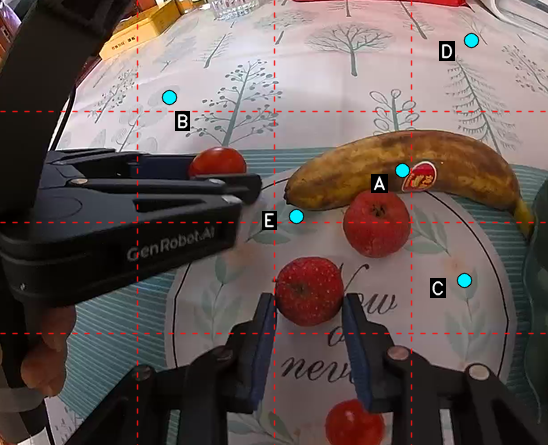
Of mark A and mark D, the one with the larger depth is mark D.
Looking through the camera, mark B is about 10.4 inches away.
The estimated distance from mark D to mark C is 11.9 inches.
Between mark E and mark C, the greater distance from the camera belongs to mark E.
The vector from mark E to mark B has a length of 8.4 inches.
